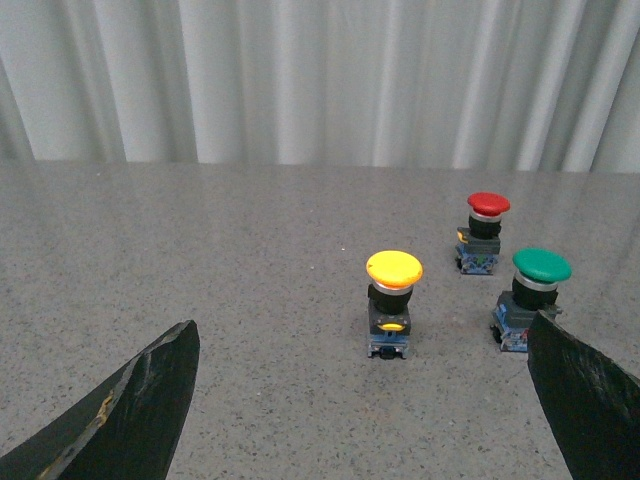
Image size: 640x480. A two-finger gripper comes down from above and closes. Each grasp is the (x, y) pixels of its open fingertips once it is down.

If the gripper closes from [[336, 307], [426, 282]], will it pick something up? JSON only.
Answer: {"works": true}

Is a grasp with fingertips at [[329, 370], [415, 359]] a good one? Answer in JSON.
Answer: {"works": false, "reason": "misses"}

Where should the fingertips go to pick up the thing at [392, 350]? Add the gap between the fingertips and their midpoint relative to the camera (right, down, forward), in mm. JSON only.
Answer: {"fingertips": [[349, 295], [431, 307]], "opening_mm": 59, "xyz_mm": [50, 40, 287]}

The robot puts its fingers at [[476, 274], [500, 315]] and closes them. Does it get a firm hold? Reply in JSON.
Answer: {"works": false, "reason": "slips"}

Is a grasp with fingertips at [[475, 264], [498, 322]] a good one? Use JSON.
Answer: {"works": false, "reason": "slips"}

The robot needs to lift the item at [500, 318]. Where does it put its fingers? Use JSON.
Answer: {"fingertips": [[489, 281], [576, 309]]}

